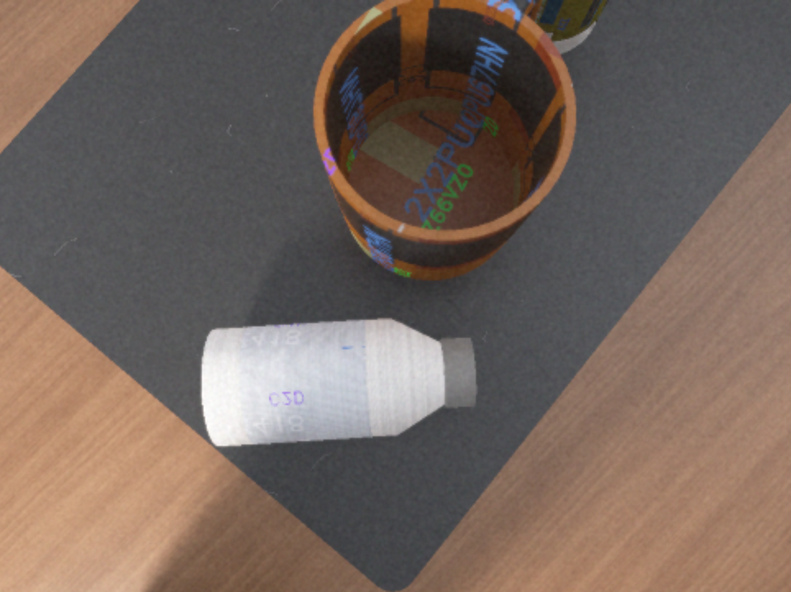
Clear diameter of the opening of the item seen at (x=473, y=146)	8 cm
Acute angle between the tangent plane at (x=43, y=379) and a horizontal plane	0 degrees
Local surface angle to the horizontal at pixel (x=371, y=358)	18 degrees
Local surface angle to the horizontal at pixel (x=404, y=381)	30 degrees
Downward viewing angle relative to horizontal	83 degrees
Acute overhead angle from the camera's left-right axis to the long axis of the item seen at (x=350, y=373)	3 degrees
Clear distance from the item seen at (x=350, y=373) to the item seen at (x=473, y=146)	2 cm
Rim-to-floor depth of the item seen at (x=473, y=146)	9 cm
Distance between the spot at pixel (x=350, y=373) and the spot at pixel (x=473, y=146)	13 cm
